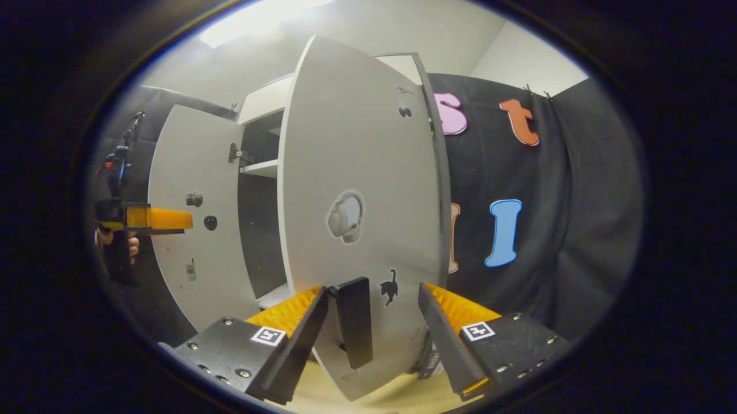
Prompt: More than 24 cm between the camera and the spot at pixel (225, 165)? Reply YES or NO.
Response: YES.

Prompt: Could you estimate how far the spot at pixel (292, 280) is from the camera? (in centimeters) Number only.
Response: 12.5

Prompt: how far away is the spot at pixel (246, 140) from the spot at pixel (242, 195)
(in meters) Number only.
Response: 0.194

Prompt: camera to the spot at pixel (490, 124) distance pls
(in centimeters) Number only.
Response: 56.3

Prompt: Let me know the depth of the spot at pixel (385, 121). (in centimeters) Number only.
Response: 20.8

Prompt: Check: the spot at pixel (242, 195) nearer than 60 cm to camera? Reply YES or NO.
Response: YES.

